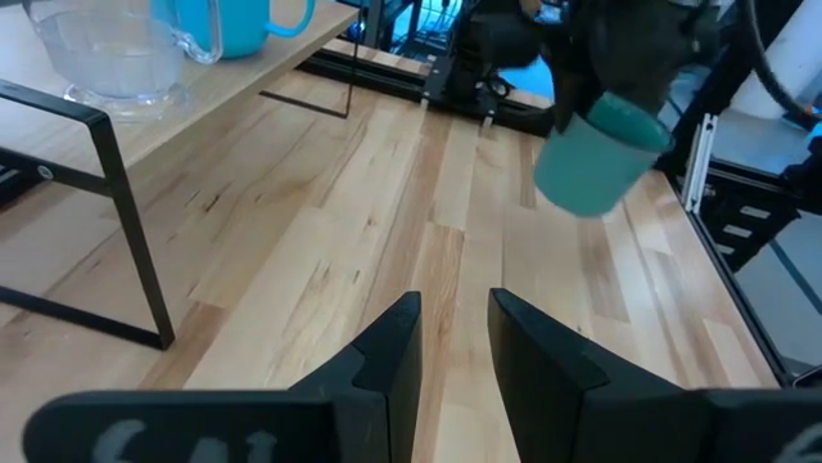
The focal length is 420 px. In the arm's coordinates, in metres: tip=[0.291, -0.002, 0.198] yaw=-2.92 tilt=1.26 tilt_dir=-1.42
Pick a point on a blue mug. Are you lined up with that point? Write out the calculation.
Blue mug: pixel (247, 26)
Where the gripper would land, going straight down: below the image
Offset right in the image ~ -0.138 m
Offset up in the image ~ 0.263 m
Image right, in the arm's axes = (cos(yaw), sin(yaw)) = (cos(-2.92), sin(-2.92)) = (-0.976, -0.220)
Image up, in the arm's axes = (-sin(yaw), cos(yaw)) = (0.220, -0.976)
Move = offset right * image right + offset up * image up = -0.138 * (-0.976, -0.220) + 0.263 * (0.220, -0.976) = (0.193, -0.226) m
Goal = tip + move = (0.291, -0.002) + (0.193, -0.226) = (0.484, -0.228) m
Distance to move = sqrt(0.193**2 + (-0.226)**2) = 0.297 m
Lined up (within 0.02 m)? 0.297 >= 0.02, so no
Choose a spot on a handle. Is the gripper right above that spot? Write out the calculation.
Handle: pixel (280, 31)
Where the gripper would land, going straight down: below the image
Offset right in the image ~ -0.117 m
Offset up in the image ~ 0.280 m
Image right, in the arm's axes = (cos(yaw), sin(yaw)) = (cos(-2.92), sin(-2.92)) = (-0.976, -0.220)
Image up, in the arm's axes = (-sin(yaw), cos(yaw)) = (0.220, -0.976)
Move = offset right * image right + offset up * image up = -0.117 * (-0.976, -0.220) + 0.280 * (0.220, -0.976) = (0.176, -0.248) m
Goal = tip + move = (0.291, -0.002) + (0.176, -0.248) = (0.467, -0.250) m
Distance to move = sqrt(0.176**2 + (-0.248)**2) = 0.304 m
Lined up (within 0.02 m)? 0.304 >= 0.02, so no
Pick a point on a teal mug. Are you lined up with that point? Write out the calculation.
Teal mug: pixel (595, 160)
Where the gripper would land, going straight down: below the image
Offset right in the image ~ 0.178 m
Offset up in the image ~ 0.280 m
Image right, in the arm's axes = (cos(yaw), sin(yaw)) = (cos(-2.92), sin(-2.92)) = (-0.976, -0.220)
Image up, in the arm's axes = (-sin(yaw), cos(yaw)) = (0.220, -0.976)
Move = offset right * image right + offset up * image up = 0.178 * (-0.976, -0.220) + 0.280 * (0.220, -0.976) = (-0.112, -0.312) m
Goal = tip + move = (0.291, -0.002) + (-0.112, -0.312) = (0.179, -0.314) m
Distance to move = sqrt((-0.112)**2 + (-0.312)**2) = 0.331 m
Lined up (within 0.02 m)? 0.331 >= 0.02, so no
